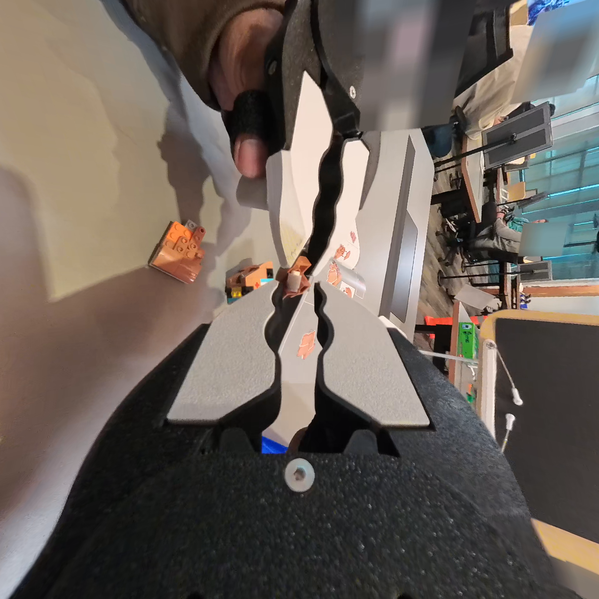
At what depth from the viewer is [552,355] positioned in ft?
1.300

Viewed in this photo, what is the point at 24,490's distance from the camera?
144 millimetres

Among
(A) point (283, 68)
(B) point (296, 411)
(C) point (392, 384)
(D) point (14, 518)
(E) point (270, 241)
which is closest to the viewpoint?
(C) point (392, 384)

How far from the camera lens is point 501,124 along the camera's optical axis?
1535mm

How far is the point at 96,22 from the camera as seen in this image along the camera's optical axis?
6.78 inches

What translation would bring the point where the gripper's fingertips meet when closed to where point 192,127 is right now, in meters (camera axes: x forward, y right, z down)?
(0.076, -0.093, -0.142)

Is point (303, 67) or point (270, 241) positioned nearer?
point (303, 67)

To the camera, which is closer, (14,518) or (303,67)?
(303,67)

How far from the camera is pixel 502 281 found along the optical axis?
3663 millimetres

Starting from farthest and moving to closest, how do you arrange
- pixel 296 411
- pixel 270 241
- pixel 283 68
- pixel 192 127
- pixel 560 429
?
pixel 560 429 → pixel 296 411 → pixel 270 241 → pixel 192 127 → pixel 283 68

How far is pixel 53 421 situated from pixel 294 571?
0.629ft

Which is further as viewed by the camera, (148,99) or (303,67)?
(148,99)

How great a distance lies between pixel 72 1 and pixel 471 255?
14.402 ft

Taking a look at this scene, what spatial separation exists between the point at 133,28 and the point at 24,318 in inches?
8.66

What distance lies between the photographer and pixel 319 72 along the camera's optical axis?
12.7cm

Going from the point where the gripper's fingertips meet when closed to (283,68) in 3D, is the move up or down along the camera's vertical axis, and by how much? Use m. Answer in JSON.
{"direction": "up", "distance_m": 0.093}

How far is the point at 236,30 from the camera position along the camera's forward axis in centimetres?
14.4

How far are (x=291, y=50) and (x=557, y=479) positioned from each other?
21.99 inches

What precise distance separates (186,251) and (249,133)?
10.9 cm

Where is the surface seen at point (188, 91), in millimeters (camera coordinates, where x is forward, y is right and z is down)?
(218, -96, -180)

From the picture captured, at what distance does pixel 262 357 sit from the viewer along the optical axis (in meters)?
0.081

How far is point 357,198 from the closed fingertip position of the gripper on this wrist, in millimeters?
71

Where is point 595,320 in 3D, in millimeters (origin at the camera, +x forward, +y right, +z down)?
(389, 458, 33)

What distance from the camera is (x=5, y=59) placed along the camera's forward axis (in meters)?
0.142

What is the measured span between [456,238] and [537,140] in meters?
2.864

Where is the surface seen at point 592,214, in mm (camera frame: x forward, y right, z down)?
(4568, 5333, -1545)

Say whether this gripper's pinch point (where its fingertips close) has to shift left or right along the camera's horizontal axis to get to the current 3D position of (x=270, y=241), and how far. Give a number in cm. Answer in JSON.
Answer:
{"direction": "left", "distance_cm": 3.3}
